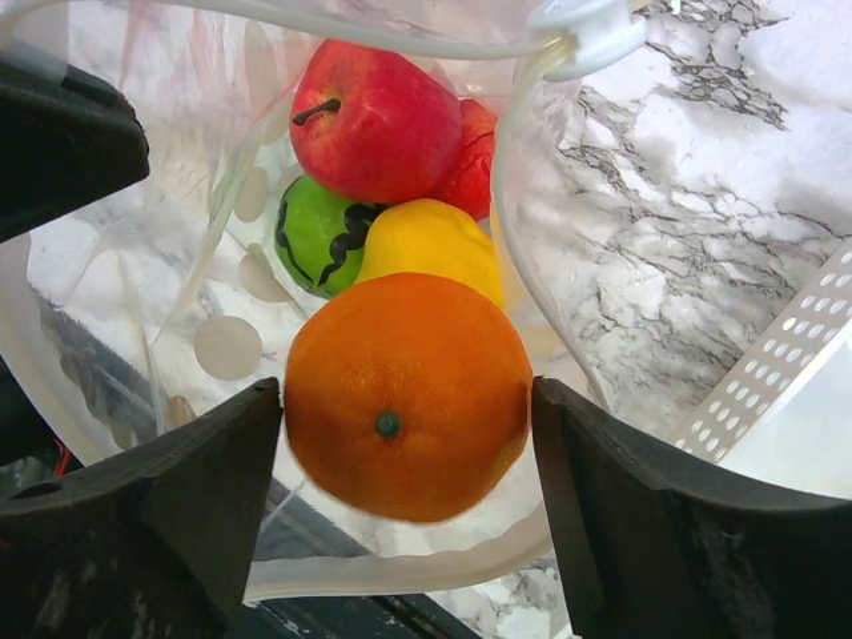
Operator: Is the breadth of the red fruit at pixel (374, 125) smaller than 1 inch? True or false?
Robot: false
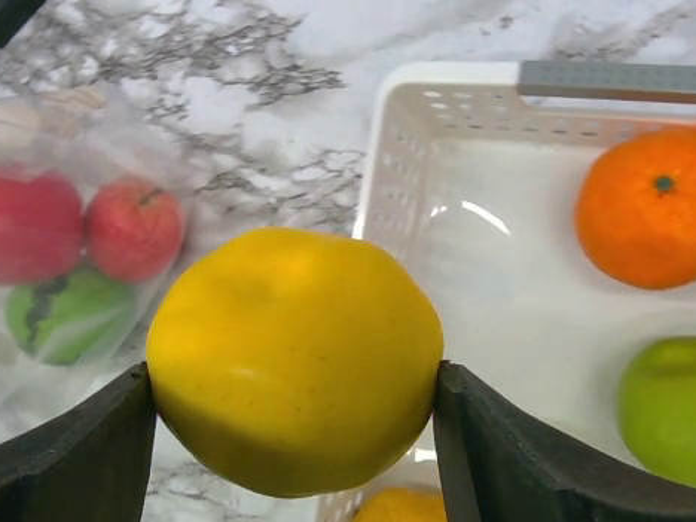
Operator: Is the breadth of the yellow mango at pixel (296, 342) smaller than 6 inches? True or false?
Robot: true
